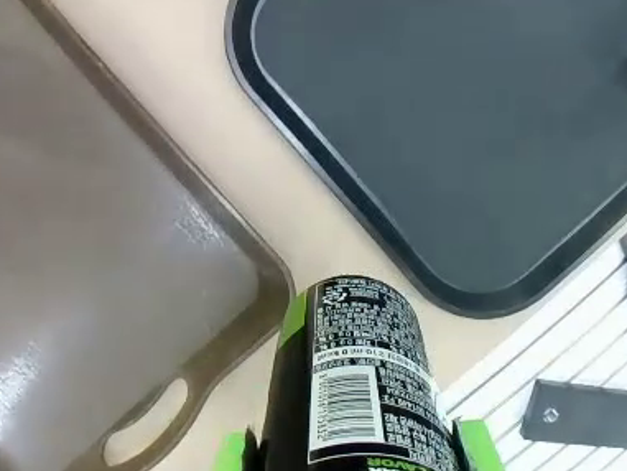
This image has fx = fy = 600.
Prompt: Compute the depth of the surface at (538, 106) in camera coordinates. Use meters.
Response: ~0.347 m

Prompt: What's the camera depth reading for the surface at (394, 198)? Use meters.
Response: ~0.355 m

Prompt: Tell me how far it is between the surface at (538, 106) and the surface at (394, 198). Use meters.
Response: ~0.109 m

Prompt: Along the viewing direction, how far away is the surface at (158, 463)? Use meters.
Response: ~0.349 m

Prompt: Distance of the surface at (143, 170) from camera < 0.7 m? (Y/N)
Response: Y

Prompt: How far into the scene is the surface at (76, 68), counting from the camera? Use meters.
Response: ~0.338 m

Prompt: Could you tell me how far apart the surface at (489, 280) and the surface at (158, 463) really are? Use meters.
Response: ~0.239 m

